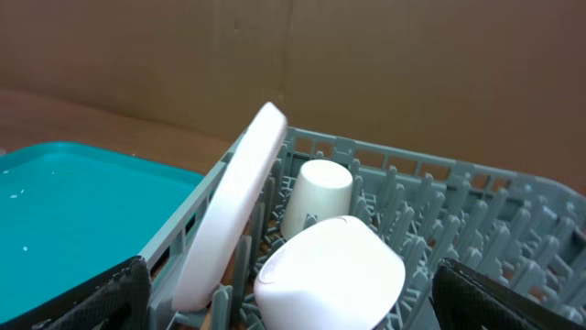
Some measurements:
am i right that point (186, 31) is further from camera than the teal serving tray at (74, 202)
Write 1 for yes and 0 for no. 1
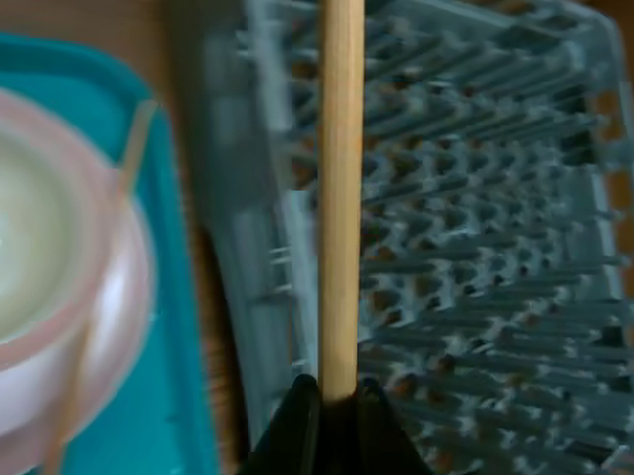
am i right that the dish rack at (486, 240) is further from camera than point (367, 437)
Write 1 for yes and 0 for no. 1
